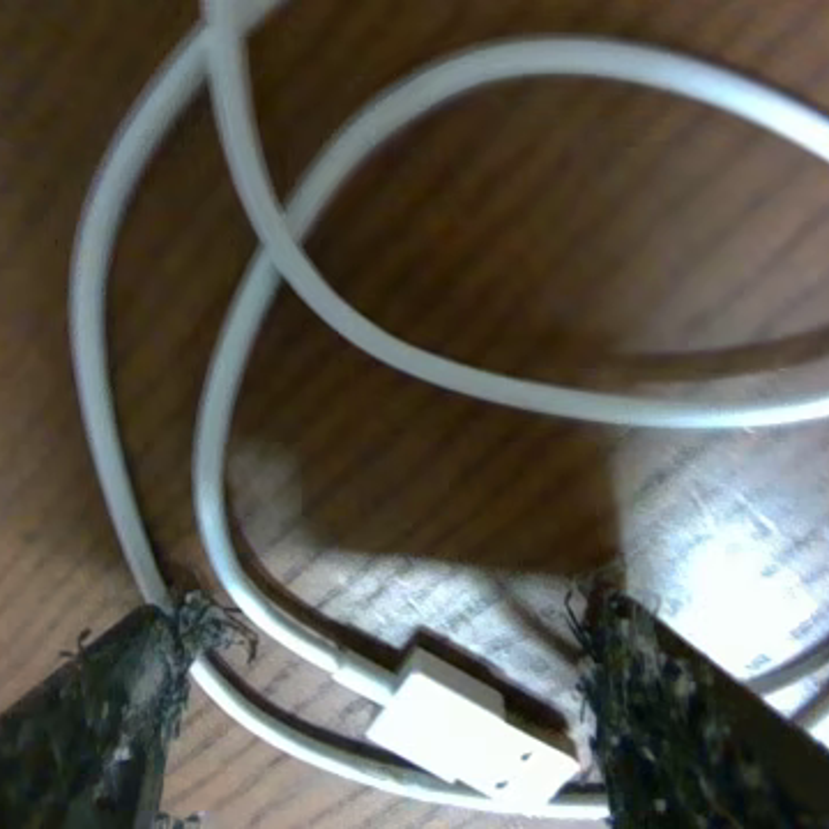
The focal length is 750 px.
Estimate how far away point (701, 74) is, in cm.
7.2
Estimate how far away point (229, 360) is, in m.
0.088
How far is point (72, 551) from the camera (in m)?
0.100
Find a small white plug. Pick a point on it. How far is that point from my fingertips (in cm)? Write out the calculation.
Where the fingertips would meet: pixel (367, 686), depth ≈ 9.5 cm
Small white plug: pixel (445, 726), depth ≈ 10.1 cm
Forward = object depth − fingertip depth = 10.1 − 9.5 = 0.6 cm
Right of the fingertips ≈ 1.1 cm
Down from the fingertips ≈ 0.8 cm
Straight-line distance = √(forward² + right² + down²) = √(0.6² + 1.1² + 0.8²) = 1.5 cm
